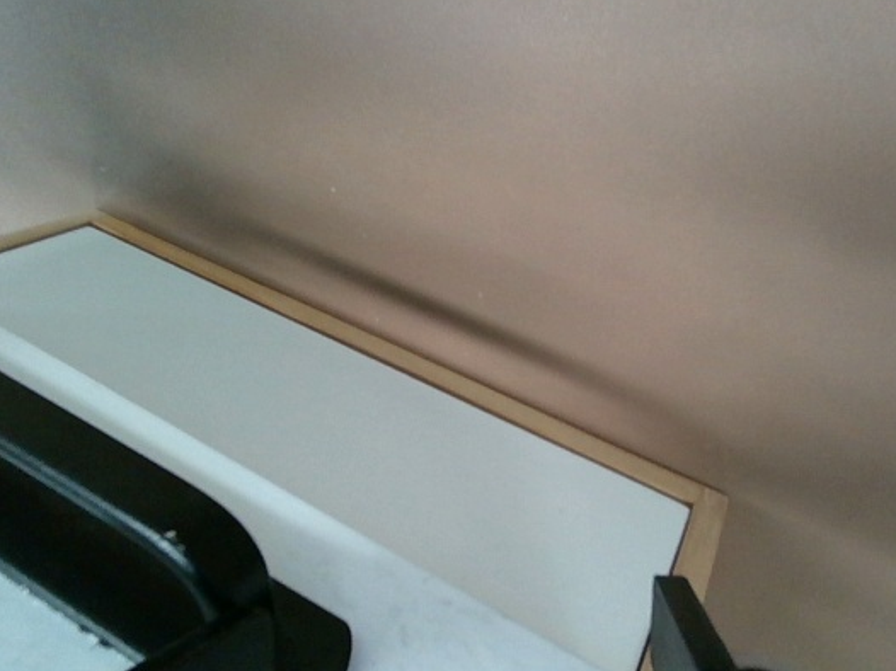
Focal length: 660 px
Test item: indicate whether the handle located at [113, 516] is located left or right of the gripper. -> Left.
